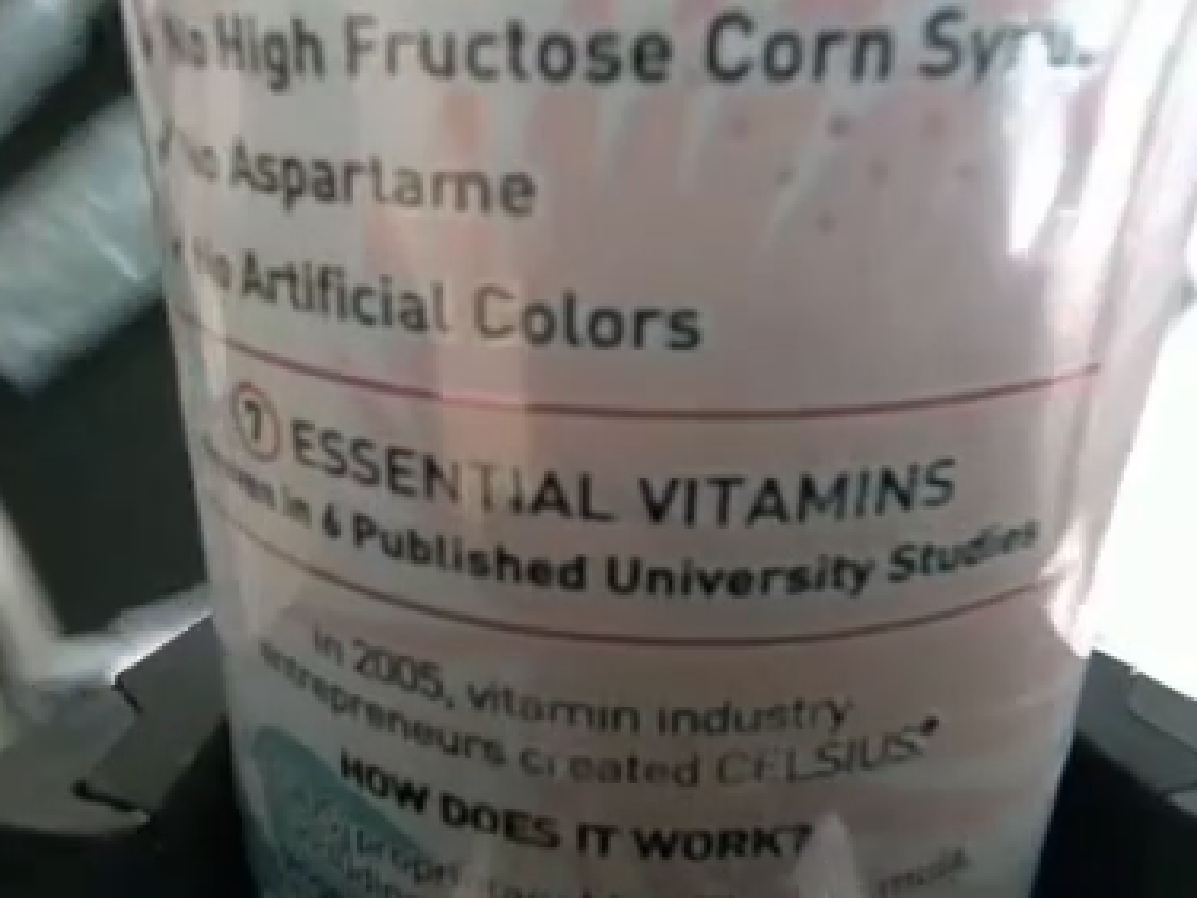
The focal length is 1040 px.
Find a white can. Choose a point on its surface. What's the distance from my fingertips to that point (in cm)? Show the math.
Where the fingertips would meet: at (595, 603), depth ~ 11.0 cm
White can: at (689, 138), depth ~ 4.3 cm
Ahead = object depth - fingertip depth = 4.3 - 11.0 = -6.7 cm
Right of the fingertips ~ -0.2 cm
Down from the fingertips ~ -3.1 cm
Distance = sqrt(ahead**2 + right**2 + down**2) = sqrt((-6.7)**2 + (-0.2)**2 + (-3.1)**2) = 7.4 cm
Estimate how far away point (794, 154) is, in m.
0.04
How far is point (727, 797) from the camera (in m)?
0.05
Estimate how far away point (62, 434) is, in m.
2.33
